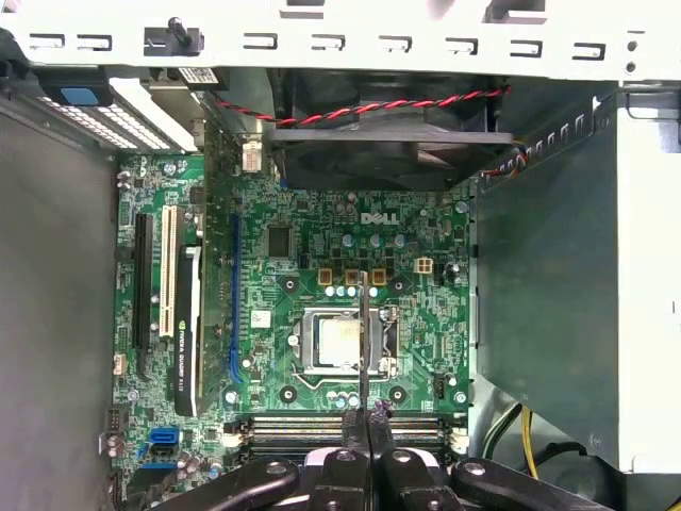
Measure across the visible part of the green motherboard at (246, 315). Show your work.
Actual size ≈ 24.3 cm
Opposite edges: (116, 310), (467, 324)
Size in pixels = sqrt((467 - 116)^2 + (324 - 310)^2) = 351 px
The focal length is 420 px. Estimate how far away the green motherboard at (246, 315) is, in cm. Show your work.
Distance = focal length * actual size / size in pixels = 420 * 24.3 / 351 = 29.1 cm
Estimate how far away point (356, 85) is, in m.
0.15
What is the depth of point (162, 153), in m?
0.29
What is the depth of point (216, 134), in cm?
23.7
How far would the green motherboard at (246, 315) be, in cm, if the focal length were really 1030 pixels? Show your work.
Distance = focal length * actual size / size in pixels = 1030 * 24.3 / 351 = 71.3 cm
